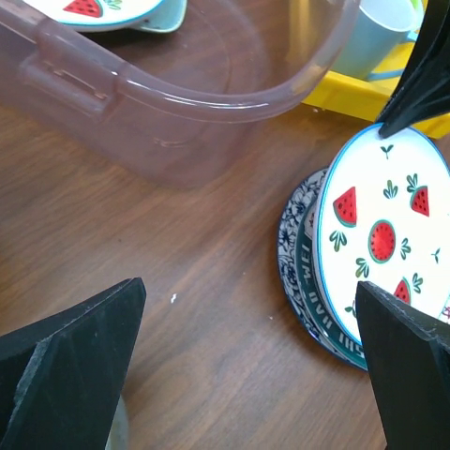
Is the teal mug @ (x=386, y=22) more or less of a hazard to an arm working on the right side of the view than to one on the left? more
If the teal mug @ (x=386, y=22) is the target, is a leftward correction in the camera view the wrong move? yes
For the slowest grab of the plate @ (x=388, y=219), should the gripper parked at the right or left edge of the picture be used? left
